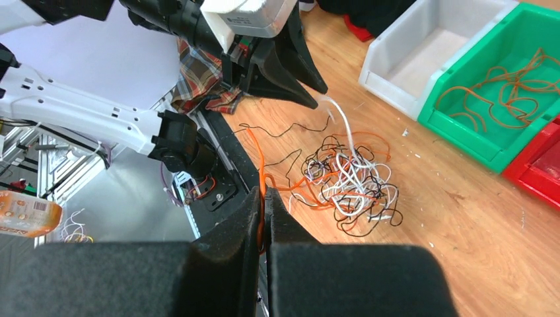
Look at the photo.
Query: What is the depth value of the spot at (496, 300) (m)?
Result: 0.309 m.
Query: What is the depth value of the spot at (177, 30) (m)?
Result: 0.247 m.
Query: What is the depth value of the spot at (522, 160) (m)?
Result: 0.307 m.
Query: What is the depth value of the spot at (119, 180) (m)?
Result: 0.708 m.
